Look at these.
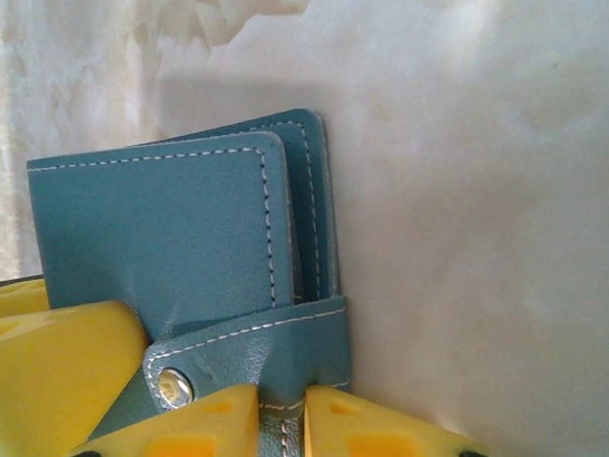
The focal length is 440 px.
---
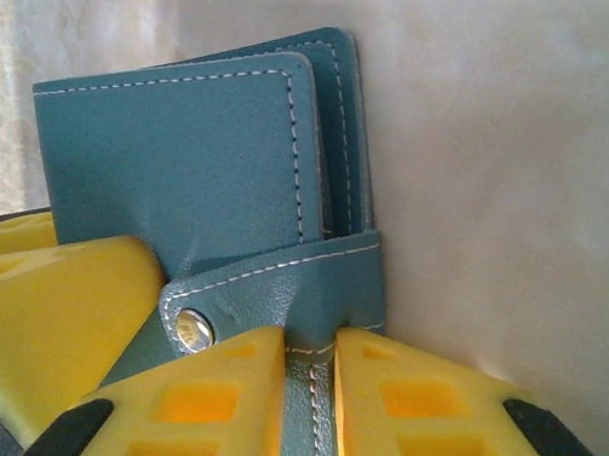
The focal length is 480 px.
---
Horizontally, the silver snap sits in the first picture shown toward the left.
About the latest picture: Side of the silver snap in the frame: left.
